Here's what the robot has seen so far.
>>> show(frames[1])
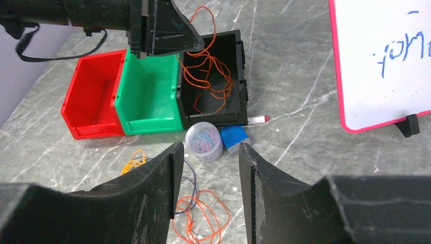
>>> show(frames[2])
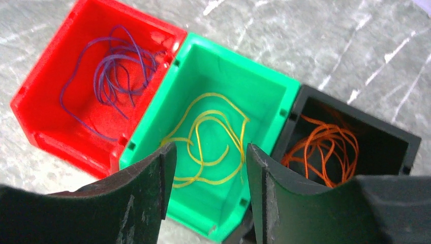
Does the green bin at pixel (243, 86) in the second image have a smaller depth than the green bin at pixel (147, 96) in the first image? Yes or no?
yes
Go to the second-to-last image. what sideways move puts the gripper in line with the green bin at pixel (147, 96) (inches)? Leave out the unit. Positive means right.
-6.2
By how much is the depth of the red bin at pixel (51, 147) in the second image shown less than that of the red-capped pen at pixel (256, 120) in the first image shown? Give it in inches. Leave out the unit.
6.9
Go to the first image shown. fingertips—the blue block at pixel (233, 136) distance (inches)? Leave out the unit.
9.7
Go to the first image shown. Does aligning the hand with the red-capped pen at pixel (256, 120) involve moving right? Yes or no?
yes
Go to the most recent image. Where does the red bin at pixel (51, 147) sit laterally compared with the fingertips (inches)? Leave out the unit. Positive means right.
-7.1
